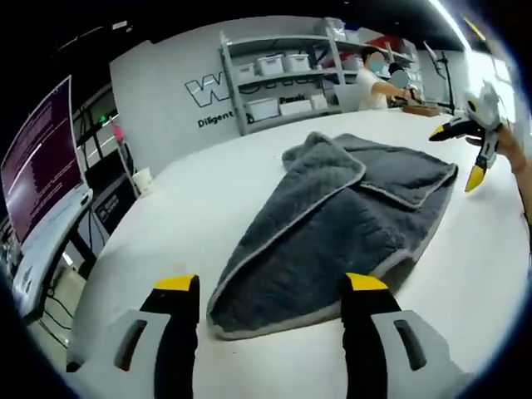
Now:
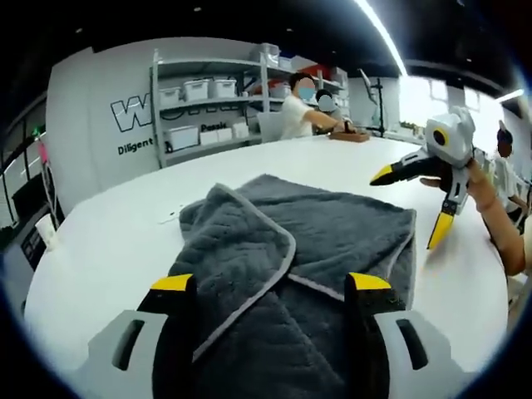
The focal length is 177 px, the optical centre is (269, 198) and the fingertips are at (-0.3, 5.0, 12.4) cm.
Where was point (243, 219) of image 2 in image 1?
[331, 151]
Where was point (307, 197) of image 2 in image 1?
[378, 148]
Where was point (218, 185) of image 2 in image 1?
[314, 132]
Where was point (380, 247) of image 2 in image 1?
[422, 177]
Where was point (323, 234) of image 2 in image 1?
[385, 168]
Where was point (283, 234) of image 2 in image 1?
[357, 162]
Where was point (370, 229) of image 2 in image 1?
[419, 169]
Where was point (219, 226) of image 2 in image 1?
[316, 154]
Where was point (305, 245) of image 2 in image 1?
[372, 172]
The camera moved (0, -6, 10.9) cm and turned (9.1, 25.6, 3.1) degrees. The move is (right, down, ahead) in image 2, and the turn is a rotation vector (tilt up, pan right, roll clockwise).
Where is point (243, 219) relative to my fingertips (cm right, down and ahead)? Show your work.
In image 1: (331, 151)
Lens distortion: too large to triangulate
Depth by eye ≈ 20.9 cm
Right of the camera = (x - centre x) · depth / focal length = (243 - 269) · 20.9 / 177 = -3.1 cm
Down from the camera = (y - centre y) · depth / focal length = (219 - 198) · 20.9 / 177 = 2.5 cm
From the fingertips = (right, down, depth) - fingertips = (-3.1, 2.5, 20.9) - (-0.3, 5.0, 12.4) = (-2.8, -2.5, 8.5) cm
Between the fingers? no
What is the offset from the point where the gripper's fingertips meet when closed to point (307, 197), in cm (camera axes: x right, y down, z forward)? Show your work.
In image 1: (378, 148)
Lens distortion: too large to triangulate
Depth by eye ≈ 30.9 cm
Right of the camera ≈ 6.9 cm
Down from the camera ≈ -0.3 cm
From the fingertips = (right, down, depth) - fingertips = (6.9, -0.3, 30.9) - (-0.3, 5.0, 12.4) = (7.2, -5.3, 18.5) cm
Between the fingers? no
